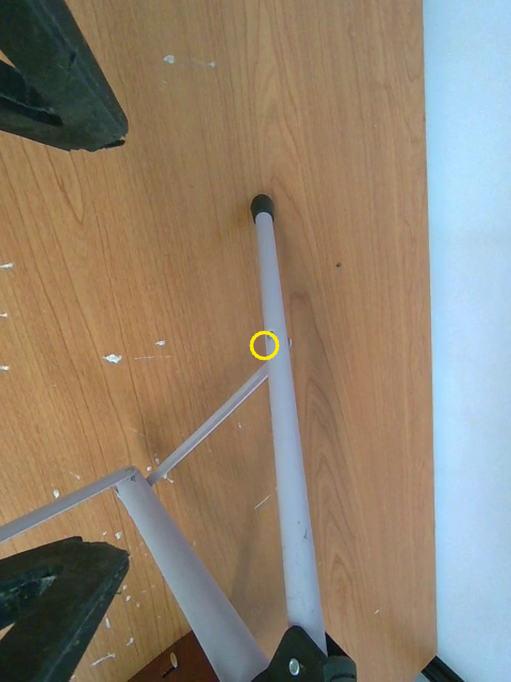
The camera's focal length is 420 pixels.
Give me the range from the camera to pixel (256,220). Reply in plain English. Maybe 32.8 cm.
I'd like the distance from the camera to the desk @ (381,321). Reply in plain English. I'd estimate 46.7 cm.
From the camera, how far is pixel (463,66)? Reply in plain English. It's 40.8 cm away.
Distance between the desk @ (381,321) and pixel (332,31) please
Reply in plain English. Around 28.2 cm, point to point.
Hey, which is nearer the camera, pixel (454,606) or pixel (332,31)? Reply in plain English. That would be pixel (332,31).
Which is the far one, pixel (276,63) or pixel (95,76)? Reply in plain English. Farther: pixel (276,63)
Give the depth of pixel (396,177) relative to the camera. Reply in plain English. Its depth is about 43.8 cm.
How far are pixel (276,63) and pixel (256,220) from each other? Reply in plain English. Looks like 13.4 cm.
